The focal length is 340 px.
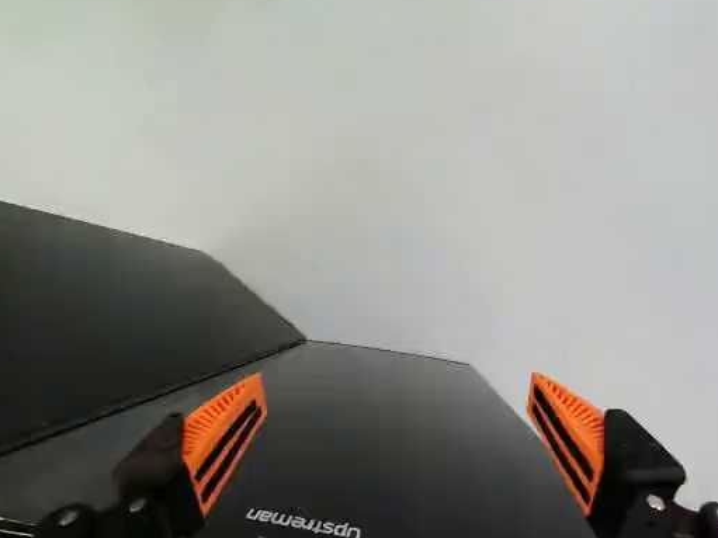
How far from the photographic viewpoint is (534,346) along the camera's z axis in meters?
0.87

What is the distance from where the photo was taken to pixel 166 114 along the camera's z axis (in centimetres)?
110.6

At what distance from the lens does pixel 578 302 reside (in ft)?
2.83

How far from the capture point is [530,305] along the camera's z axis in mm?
882

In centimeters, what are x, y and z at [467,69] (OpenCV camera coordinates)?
(30.5, -55.4, 98.0)

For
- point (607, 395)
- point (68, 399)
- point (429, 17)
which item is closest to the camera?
point (68, 399)

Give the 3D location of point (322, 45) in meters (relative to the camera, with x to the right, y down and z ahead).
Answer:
(-0.099, -0.633, 1.051)

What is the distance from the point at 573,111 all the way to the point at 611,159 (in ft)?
0.55

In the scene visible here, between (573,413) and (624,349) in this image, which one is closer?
(573,413)

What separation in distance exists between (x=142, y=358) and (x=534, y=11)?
4.089 feet

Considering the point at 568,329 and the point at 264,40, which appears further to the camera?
the point at 264,40

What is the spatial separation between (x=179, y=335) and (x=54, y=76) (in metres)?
1.17

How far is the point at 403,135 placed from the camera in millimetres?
986

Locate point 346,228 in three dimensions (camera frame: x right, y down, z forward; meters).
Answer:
(-0.033, -0.111, 0.983)

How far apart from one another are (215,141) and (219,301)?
547mm

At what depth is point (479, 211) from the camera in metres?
0.93

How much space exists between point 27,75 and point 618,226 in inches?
72.87

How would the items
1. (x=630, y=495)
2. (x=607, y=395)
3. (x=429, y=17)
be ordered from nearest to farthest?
(x=630, y=495) → (x=607, y=395) → (x=429, y=17)

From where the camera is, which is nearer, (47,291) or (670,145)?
(47,291)

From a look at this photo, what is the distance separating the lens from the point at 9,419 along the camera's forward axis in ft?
0.86

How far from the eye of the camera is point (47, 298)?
0.41 m

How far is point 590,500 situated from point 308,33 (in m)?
1.24

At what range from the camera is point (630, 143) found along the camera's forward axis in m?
0.89
